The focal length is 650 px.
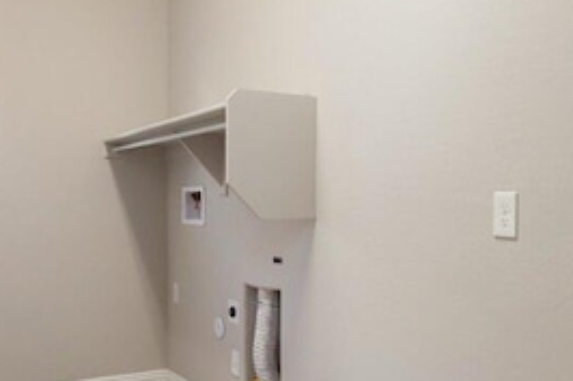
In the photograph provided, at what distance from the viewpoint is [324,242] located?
2353 mm

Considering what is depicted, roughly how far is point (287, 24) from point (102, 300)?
6.13 feet

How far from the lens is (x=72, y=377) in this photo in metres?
3.47

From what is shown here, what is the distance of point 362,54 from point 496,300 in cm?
93

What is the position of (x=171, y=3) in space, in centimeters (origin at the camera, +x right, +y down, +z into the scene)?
(-63, -103, 371)

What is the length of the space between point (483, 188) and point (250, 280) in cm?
138

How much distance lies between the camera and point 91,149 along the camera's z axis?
355 cm

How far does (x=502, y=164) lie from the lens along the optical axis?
1655mm

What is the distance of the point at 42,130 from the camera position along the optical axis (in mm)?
3428

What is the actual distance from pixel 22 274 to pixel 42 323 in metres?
0.28

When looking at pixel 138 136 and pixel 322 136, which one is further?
pixel 138 136

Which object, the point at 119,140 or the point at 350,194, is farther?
the point at 119,140

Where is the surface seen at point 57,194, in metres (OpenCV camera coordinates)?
(-1.19, 0.03, 3.46)

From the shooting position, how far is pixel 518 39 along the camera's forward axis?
1.62 m

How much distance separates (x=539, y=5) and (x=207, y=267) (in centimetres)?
213

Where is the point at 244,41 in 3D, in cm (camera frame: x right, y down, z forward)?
(-18, -65, 291)

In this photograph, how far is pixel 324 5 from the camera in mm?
2359

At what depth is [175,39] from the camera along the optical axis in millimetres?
3659

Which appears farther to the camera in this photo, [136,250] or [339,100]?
[136,250]

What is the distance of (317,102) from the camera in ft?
7.78

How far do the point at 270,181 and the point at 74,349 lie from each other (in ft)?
5.96
